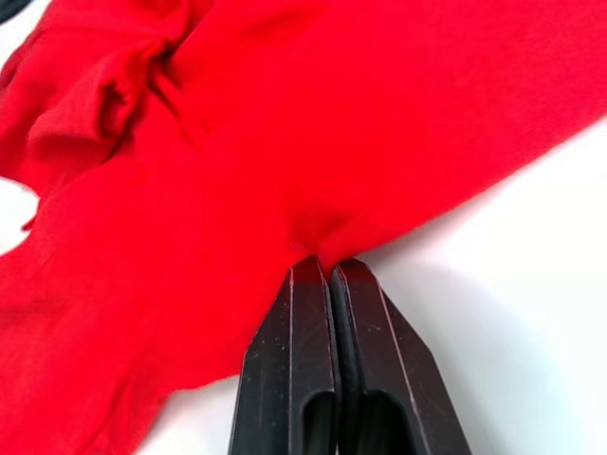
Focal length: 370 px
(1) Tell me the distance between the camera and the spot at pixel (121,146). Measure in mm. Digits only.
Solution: 147
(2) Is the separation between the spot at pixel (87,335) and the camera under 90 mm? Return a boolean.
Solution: False
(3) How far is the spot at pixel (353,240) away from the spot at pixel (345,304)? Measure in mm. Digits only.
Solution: 20
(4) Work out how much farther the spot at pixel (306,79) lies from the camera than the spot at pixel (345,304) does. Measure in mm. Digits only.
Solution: 37
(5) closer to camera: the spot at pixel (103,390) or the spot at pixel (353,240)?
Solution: spot at pixel (353,240)
